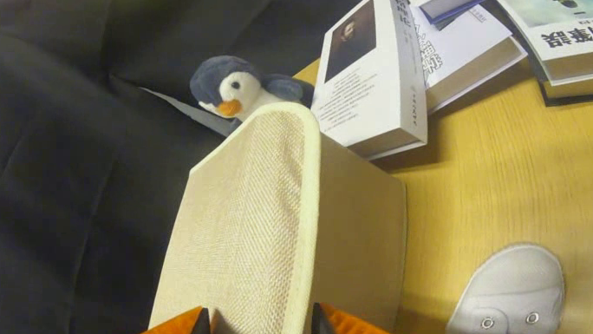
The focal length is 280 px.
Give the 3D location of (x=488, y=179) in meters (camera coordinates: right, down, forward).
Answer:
(0.176, 0.007, 0.217)

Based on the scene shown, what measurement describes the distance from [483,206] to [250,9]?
25.24 inches

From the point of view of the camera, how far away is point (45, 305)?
0.539 m

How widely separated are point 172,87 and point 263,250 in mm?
997

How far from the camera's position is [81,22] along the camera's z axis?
62.3cm

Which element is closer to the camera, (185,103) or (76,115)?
(76,115)

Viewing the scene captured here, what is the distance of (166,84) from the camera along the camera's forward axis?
3.057 ft

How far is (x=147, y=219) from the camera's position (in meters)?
0.896

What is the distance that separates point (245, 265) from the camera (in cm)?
13.6

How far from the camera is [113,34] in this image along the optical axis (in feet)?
2.245

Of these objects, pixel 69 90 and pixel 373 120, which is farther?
pixel 69 90

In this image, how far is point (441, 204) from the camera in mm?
249

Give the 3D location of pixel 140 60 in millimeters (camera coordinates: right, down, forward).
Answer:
(-512, -439, 810)

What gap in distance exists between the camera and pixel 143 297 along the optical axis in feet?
2.598

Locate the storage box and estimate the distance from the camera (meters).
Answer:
(362, 218), 0.212 meters

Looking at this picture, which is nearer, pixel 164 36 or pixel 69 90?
pixel 164 36

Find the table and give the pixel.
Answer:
(528, 167)

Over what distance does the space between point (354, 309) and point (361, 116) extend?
0.196 metres

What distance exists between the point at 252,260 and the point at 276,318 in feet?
0.120
